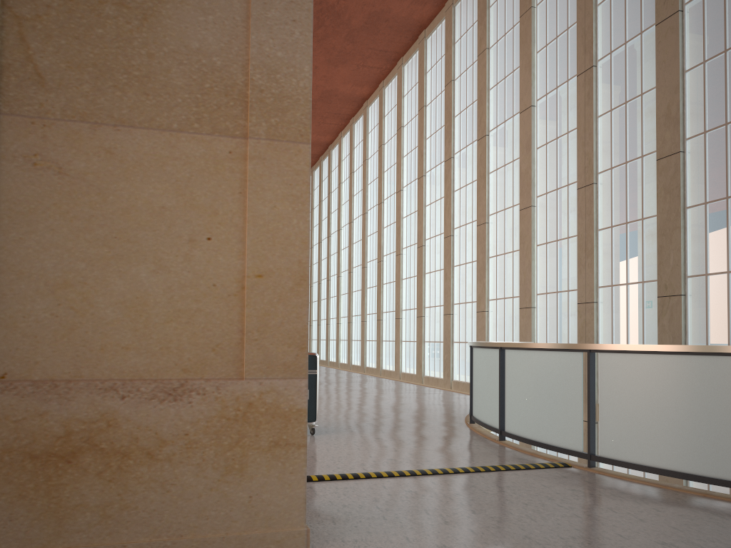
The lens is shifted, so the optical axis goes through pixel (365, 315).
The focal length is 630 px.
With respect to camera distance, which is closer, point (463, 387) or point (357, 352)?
point (463, 387)

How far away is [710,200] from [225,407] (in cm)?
1355

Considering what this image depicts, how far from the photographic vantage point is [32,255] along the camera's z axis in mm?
4931

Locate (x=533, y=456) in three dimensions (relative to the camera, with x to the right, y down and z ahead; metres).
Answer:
(2.63, 2.20, 9.87)

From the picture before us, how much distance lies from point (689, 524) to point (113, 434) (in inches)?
216

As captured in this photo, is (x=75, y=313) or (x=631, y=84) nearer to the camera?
(x=75, y=313)

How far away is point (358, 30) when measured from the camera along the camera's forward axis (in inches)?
1251

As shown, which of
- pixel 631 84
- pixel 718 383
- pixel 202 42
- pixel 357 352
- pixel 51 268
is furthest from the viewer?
pixel 357 352

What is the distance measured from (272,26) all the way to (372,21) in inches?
1104

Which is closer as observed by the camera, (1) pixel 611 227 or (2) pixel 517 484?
(2) pixel 517 484

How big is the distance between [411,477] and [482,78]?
69.7 ft

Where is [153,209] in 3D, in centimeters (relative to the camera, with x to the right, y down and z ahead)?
(-175, -87, 520)

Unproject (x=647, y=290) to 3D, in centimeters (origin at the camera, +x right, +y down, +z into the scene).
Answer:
(738, -65, 1656)

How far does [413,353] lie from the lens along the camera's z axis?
3253 centimetres

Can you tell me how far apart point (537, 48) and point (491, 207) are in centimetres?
589

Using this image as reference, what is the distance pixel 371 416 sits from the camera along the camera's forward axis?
48.4 feet

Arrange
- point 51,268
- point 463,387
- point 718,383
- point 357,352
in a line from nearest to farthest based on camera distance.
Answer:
point 51,268 → point 718,383 → point 463,387 → point 357,352

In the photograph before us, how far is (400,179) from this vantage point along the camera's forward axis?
34.6 meters

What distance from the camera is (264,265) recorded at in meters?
5.43

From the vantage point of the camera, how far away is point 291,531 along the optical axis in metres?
5.39

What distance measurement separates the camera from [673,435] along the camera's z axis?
7849 mm

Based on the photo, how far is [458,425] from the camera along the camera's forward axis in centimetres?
1331

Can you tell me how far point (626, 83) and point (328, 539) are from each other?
1633 centimetres
